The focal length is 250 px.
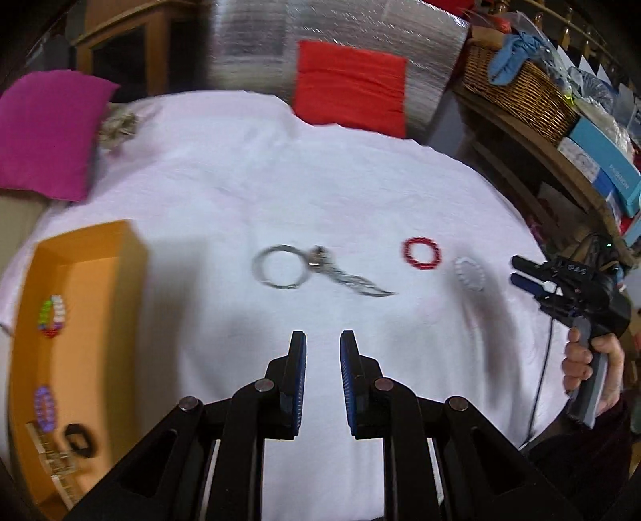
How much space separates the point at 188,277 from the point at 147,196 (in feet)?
0.679

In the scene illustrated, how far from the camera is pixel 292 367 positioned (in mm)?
88

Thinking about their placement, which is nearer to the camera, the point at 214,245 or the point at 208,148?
the point at 214,245

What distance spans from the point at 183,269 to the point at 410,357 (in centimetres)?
27.3

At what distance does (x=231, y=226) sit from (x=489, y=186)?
735 millimetres

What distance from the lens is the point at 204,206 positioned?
1.049ft

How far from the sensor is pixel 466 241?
0.379 m

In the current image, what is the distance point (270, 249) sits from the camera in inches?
11.71

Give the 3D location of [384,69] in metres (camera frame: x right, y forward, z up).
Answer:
(0.232, 0.636, 0.743)

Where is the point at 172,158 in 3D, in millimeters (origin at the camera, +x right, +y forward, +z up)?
(-320, 419, 252)

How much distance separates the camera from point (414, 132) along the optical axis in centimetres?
91.3

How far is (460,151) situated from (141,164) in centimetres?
129.9

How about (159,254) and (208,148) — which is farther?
(208,148)

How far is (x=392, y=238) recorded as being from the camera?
0.338 m

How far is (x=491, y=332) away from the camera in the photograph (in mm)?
276

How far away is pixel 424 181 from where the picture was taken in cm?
47.8

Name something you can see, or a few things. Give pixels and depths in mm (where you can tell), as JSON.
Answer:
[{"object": "white embossed cloth", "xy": [224, 179], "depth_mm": 367}, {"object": "silver feather-shaped pendant", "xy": [353, 282], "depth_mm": 287}, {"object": "multicoloured bead bracelet", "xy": [53, 315]}, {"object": "silver bangle", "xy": [263, 268]}, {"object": "orange tray", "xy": [101, 256]}, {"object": "purple bracelet", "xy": [44, 407]}]

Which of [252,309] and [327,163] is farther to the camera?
[327,163]
